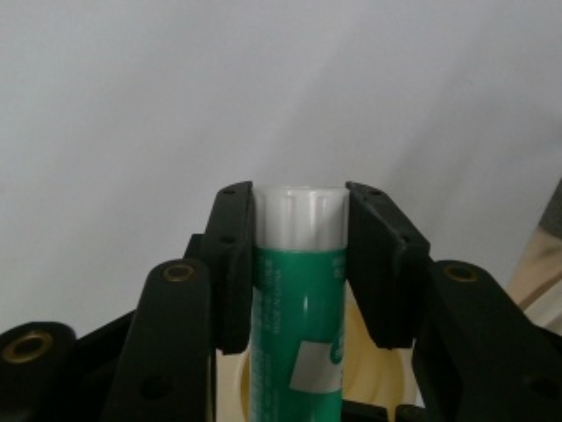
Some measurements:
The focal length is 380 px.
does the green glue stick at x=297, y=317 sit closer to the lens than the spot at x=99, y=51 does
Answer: yes
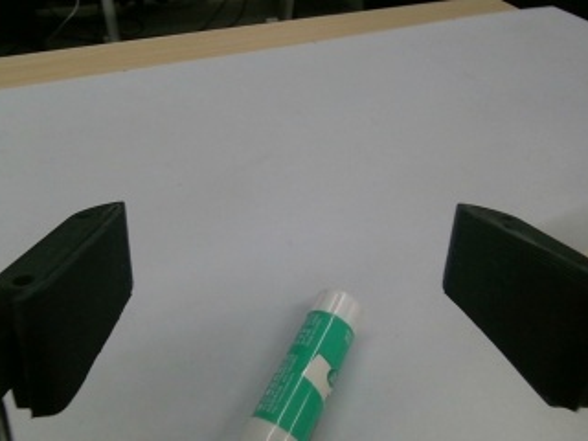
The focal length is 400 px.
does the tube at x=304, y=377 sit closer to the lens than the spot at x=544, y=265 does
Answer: no
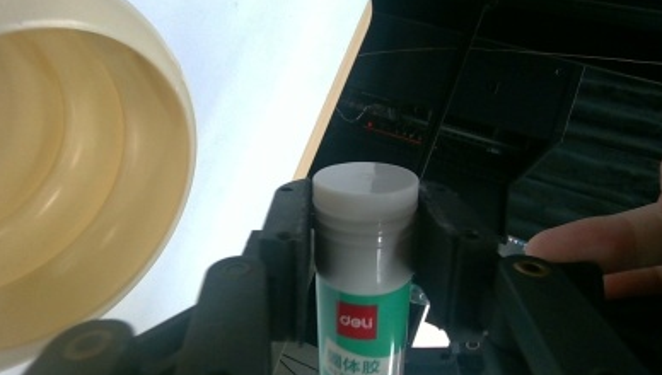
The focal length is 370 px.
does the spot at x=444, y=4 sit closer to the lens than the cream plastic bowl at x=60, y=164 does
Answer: no
